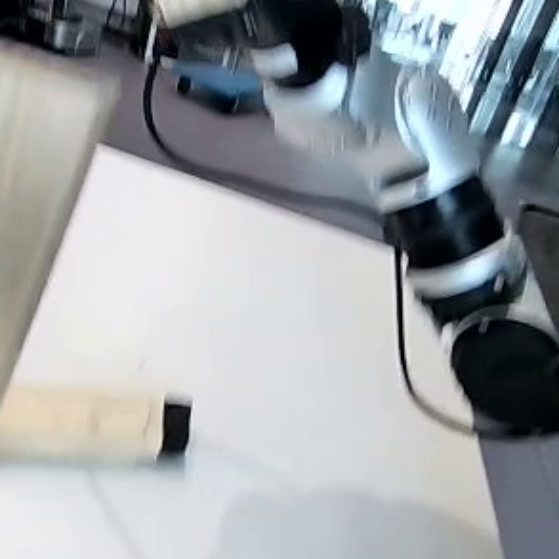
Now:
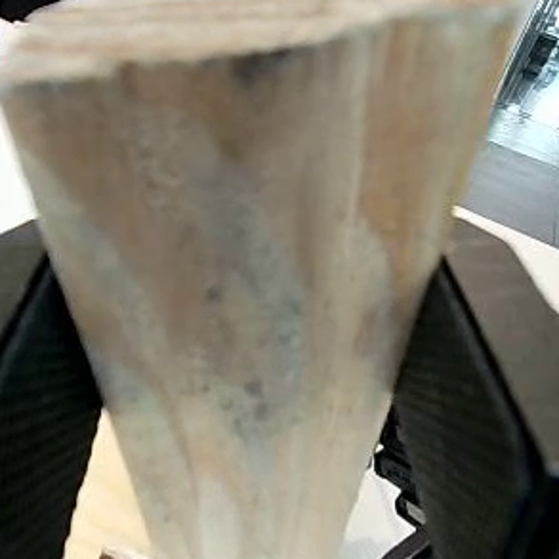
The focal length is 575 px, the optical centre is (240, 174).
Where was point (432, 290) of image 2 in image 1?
on the gripper
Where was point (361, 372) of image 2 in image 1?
moved
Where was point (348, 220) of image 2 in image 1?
moved
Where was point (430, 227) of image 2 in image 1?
moved
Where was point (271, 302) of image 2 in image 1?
moved
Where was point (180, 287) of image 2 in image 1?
moved
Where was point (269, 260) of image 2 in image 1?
moved
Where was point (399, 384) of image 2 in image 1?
on the gripper
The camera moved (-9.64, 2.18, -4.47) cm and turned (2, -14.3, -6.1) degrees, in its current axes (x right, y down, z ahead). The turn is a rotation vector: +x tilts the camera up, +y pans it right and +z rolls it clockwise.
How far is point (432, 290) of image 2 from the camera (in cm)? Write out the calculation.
Match in image 1: it moves with the camera, so can't triangulate
Depth ~ 6.8 cm
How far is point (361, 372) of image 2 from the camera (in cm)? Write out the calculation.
Match in image 1: it moved, so can't triangulate
Depth ~ 7.3 cm
